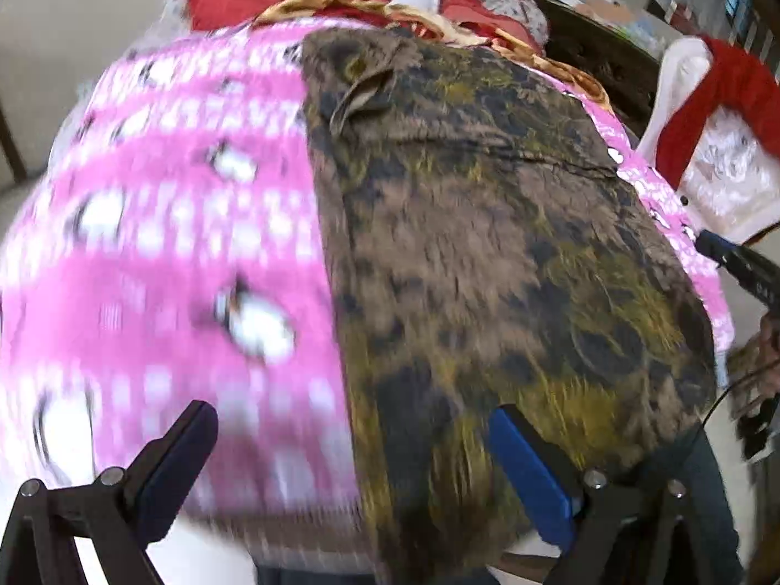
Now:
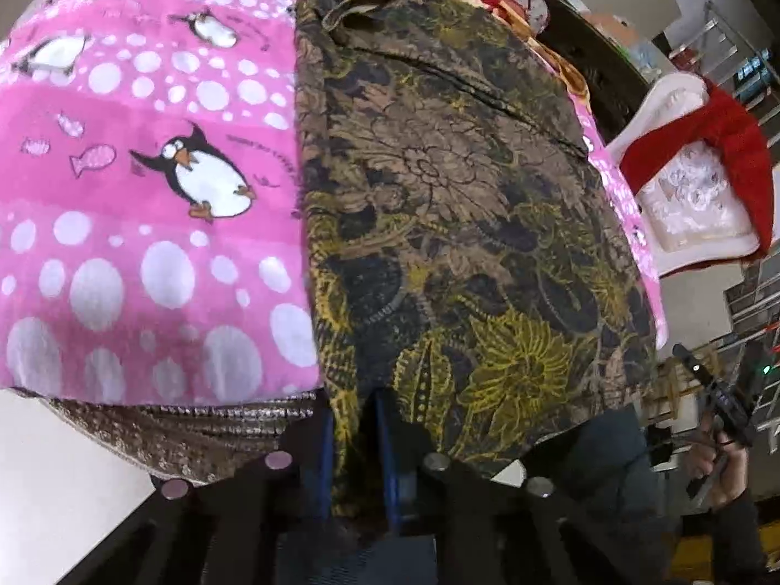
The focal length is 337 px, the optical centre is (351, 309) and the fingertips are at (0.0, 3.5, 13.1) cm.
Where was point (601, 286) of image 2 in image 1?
[644, 318]
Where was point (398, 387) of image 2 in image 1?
[435, 480]
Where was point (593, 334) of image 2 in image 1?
[638, 372]
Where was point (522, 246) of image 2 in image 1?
[553, 308]
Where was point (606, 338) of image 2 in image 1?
[654, 370]
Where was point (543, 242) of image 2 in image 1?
[577, 295]
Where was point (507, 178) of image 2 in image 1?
[534, 237]
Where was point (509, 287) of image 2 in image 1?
[541, 357]
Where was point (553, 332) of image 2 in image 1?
[591, 385]
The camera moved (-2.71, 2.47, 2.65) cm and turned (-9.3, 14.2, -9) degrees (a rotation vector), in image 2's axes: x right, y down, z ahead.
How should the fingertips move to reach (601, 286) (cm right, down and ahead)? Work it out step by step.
In image 1: (644, 318)
Lens distortion: too large to triangulate
Estimated depth ≈ 24.1 cm
Right of the camera ≈ 22.4 cm
Down from the camera ≈ -2.1 cm
From the fingertips = (right, down, depth) − fingertips = (22.4, -2.1, 24.1) − (0.0, 3.5, 13.1) = (22.4, -5.6, 11.0) cm
Between the fingers? no
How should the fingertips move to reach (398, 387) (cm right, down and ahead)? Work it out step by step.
In image 1: (435, 480)
Lens distortion: too large to triangulate
Estimated depth ≈ 12.8 cm
Right of the camera = (x − centre x) × depth ÷ focal length = (398 − 351) × 12.8 ÷ 337 = 1.8 cm
Down from the camera = (y − centre y) × depth ÷ focal length = (387 − 309) × 12.8 ÷ 337 = 3.0 cm
From the fingertips = (right, down, depth) − fingertips = (1.8, 3.0, 12.8) − (0.0, 3.5, 13.1) = (1.8, -0.5, -0.3) cm
Between the fingers? yes
